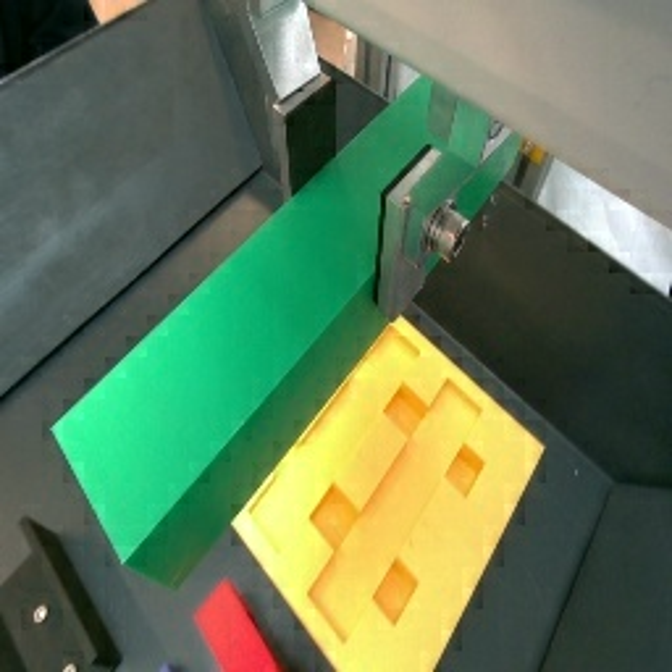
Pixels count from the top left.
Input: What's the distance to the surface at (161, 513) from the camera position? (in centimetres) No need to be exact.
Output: 10 centimetres, roughly.
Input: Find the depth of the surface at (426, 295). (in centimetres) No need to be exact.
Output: Looks like 48 centimetres.
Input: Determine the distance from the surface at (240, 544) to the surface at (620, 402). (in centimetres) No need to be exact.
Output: Best guess: 37 centimetres.
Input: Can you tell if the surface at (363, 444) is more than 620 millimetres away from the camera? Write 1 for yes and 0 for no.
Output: 0
